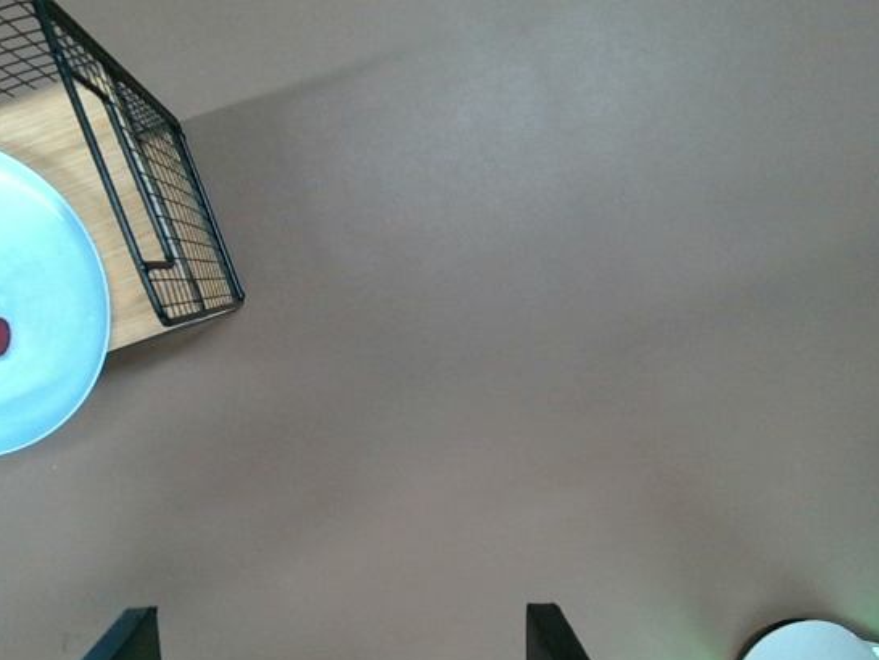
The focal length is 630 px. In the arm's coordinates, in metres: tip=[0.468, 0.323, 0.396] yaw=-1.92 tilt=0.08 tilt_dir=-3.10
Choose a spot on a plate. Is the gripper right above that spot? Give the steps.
Plate: pixel (12, 226)
Going straight down, the gripper lands at: (354, 373)
Error right in the picture ≈ -0.194 m
Error up in the picture ≈ 0.117 m
Picture right, in the arm's axes = (cos(yaw), sin(yaw)) = (cos(-1.92), sin(-1.92)) = (-0.342, -0.940)
Picture up, in the arm's axes = (-sin(yaw), cos(yaw)) = (0.940, -0.342)
Move = error right · picture right + error up · picture up = -0.194 · (-0.342, -0.940) + 0.117 · (0.940, -0.342) = (0.176, 0.142) m
New position = tip + move = (0.468, 0.323) + (0.176, 0.142) = (0.644, 0.465) m
Length of the move = √(0.176² + 0.142²) = 0.226 m
Lined up (within 0.02 m)? 0.226 ≥ 0.02, so no
